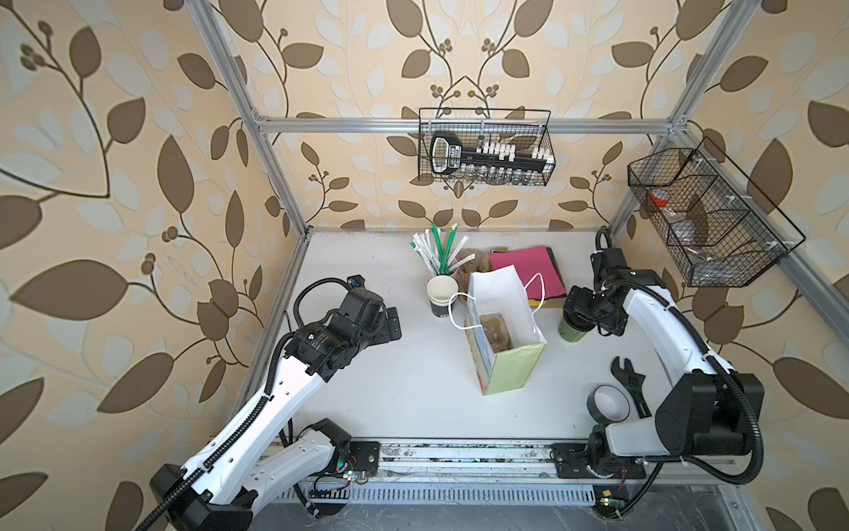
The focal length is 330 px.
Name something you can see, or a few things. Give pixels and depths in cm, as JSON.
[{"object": "green paper coffee cup", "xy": [570, 333], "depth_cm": 87.8}, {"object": "stack of paper cups", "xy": [441, 288], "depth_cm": 91.7}, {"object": "green white paper gift bag", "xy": [506, 344], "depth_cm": 90.0}, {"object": "single brown pulp cup carrier", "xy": [494, 326], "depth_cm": 95.5}, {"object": "magenta paper napkin stack", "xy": [537, 268], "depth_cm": 105.4}, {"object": "green wrapped straw", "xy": [444, 249], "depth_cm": 97.3}]
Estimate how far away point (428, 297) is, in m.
0.910
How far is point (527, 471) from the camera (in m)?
0.741
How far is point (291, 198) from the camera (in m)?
1.145
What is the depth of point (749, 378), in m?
0.421
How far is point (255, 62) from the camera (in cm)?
82.9
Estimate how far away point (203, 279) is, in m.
0.763
